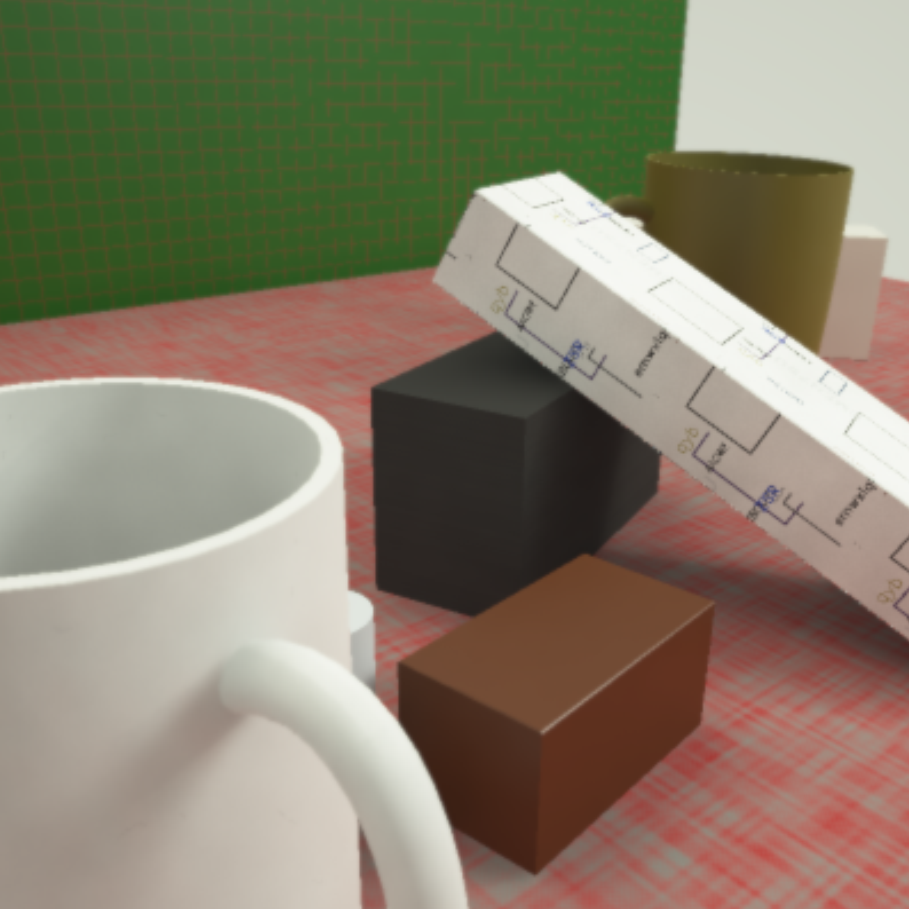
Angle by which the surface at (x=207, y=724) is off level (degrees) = 90
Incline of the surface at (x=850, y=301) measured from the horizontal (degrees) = 90
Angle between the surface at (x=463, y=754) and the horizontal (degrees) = 90
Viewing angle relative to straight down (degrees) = 69
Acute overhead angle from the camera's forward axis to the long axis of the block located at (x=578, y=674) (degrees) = 42
